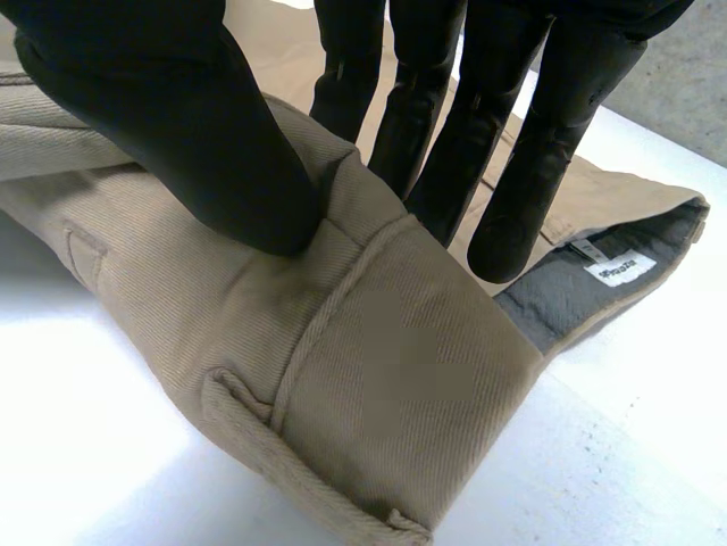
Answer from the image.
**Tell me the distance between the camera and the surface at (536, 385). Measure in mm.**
177 millimeters

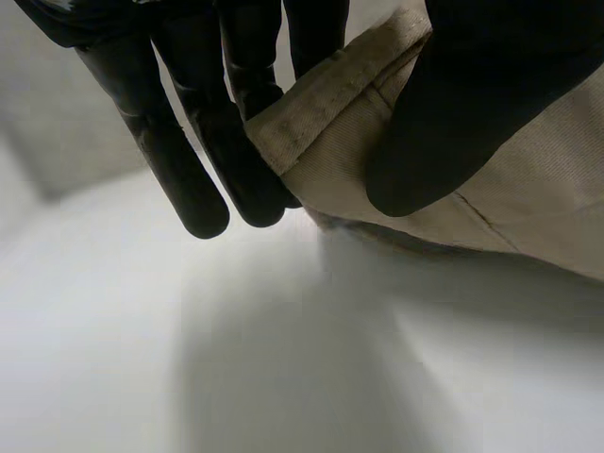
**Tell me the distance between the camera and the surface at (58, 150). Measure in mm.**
576 millimeters

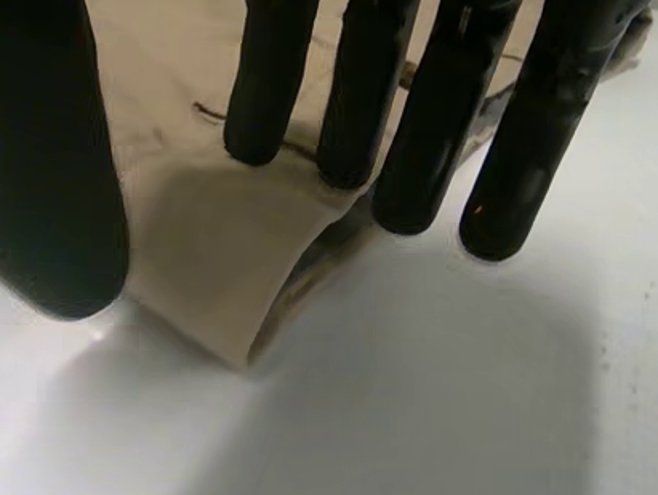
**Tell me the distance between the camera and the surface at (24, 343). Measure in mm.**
143 millimeters

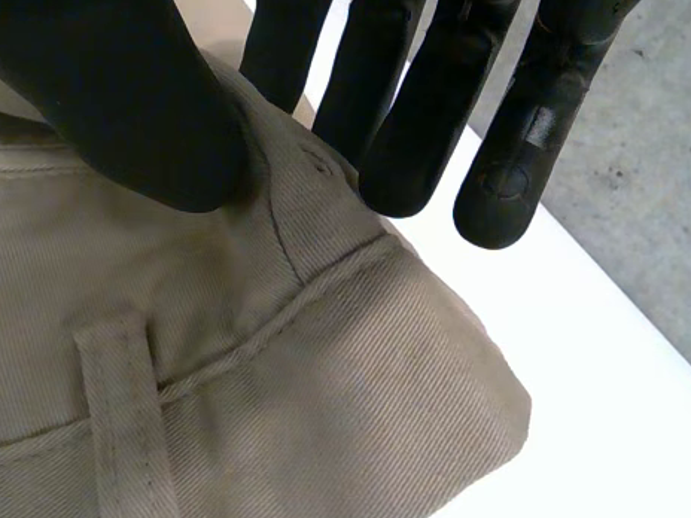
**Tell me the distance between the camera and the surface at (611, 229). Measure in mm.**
624 millimeters

